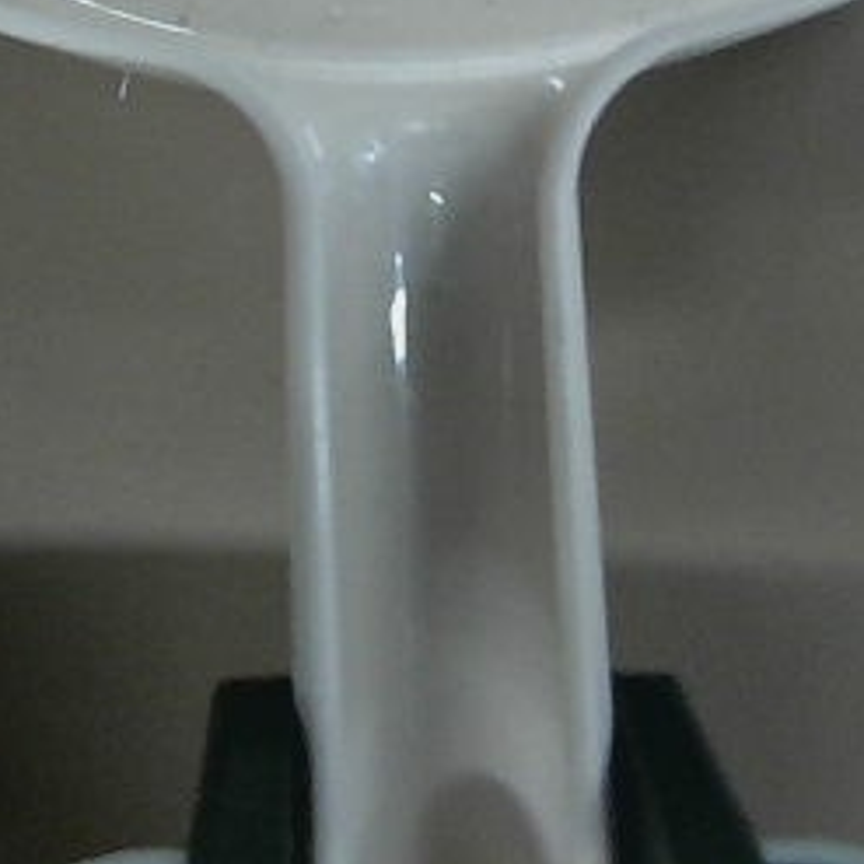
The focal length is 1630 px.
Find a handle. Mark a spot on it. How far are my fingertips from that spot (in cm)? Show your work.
Where the fingertips would meet: at (445, 781), depth ≈ 16.0 cm
Handle: at (438, 369), depth ≈ 16.0 cm
Ahead = object depth − fingertip depth = 16.0 − 16.0 = 0.0 cm
Right of the fingertips ≈ -0.1 cm
Down from the fingertips ≈ -4.1 cm
Distance = √(ahead² + right² + down²) = √(0.0² + (-0.1)² + (-4.1)²) = 4.1 cm
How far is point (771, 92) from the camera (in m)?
0.231
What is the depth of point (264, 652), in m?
0.229
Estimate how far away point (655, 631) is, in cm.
22.5
